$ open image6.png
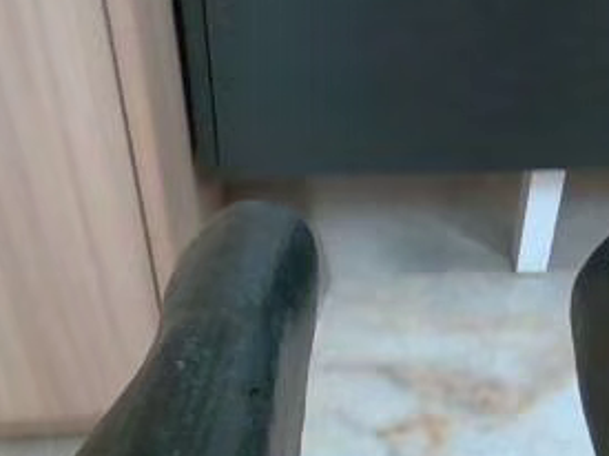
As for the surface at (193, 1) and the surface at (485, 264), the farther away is the surface at (485, 264).
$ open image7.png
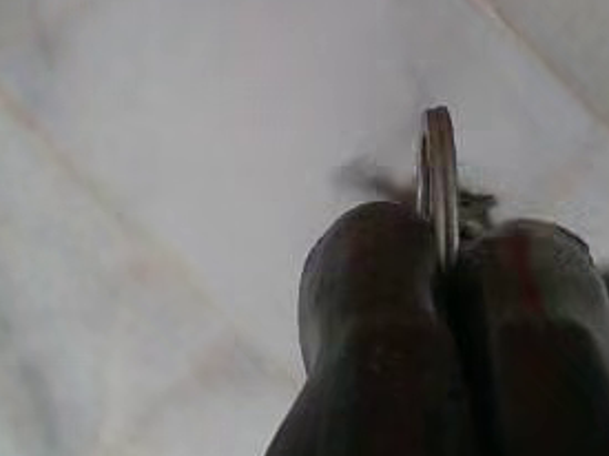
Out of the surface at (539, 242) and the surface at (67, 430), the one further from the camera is the surface at (67, 430).
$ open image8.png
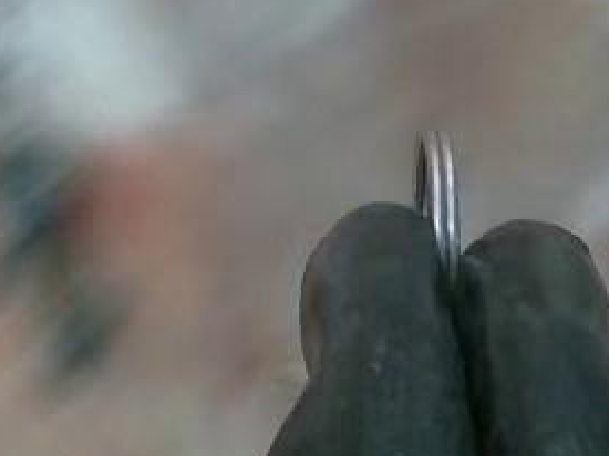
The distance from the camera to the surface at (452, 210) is 10.1 centimeters.
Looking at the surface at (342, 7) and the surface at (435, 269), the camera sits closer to the surface at (435, 269).
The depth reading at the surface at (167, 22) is 25.8 centimeters.
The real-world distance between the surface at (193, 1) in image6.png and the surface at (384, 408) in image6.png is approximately 43.6 centimeters.
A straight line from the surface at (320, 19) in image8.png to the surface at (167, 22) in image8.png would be 4.6 centimeters long.
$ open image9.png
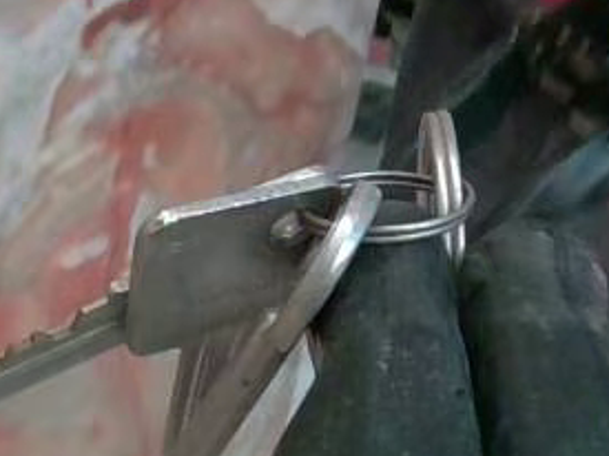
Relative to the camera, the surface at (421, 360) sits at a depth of 6.8 centimeters.
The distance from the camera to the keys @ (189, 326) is 9.7 centimeters.
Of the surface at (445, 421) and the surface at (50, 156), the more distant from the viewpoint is the surface at (50, 156).
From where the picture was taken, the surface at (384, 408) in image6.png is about 89.4 centimeters away.
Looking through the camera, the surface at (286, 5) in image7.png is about 63.4 centimeters away.
